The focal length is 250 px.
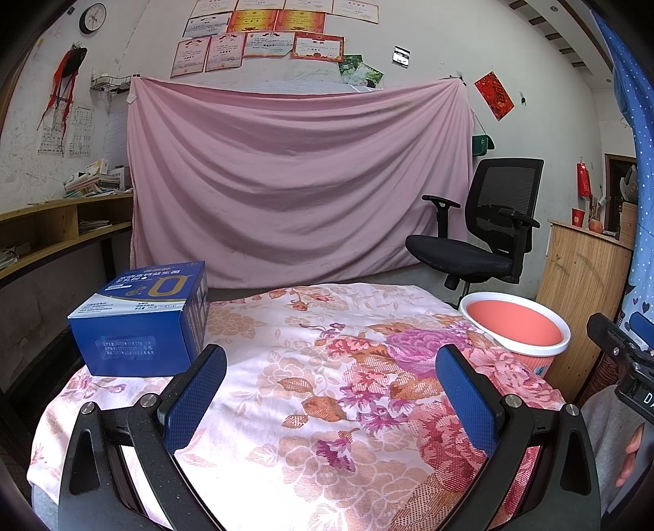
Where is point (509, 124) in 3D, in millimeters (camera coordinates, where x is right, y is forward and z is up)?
(1311, 1213, 1096)

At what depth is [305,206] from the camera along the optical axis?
1.135 metres

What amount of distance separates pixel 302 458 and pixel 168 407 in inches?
4.32

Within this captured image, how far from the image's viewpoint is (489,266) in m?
0.753

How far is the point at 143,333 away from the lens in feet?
0.593

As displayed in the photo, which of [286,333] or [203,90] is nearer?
[286,333]

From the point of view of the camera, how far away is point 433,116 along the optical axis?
1.095m

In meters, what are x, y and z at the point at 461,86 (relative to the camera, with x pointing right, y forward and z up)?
(0.823, 1.054, 1.172)

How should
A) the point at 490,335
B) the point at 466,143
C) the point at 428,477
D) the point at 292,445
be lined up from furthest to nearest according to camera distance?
the point at 466,143 → the point at 490,335 → the point at 292,445 → the point at 428,477

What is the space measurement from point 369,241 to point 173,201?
96.4cm

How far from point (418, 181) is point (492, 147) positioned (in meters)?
0.571

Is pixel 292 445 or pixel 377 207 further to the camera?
pixel 377 207

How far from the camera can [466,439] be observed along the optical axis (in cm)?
13.6

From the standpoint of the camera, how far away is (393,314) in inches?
16.73

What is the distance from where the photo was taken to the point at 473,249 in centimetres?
93.7

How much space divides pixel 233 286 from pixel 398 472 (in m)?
1.137

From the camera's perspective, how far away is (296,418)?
171mm
